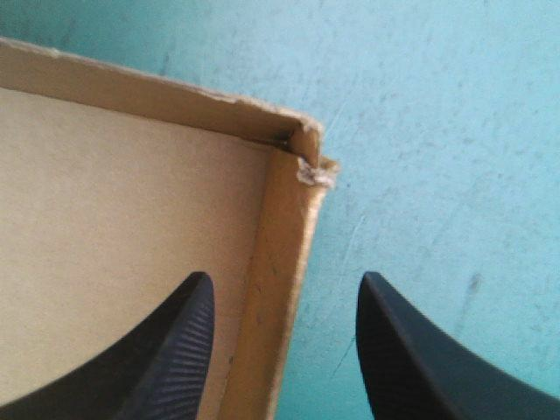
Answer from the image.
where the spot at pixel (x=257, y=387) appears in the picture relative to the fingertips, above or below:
Below.
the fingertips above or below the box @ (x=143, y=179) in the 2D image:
Below.
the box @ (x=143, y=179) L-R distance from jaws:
Left 7.1 cm.
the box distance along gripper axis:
10.5 cm.
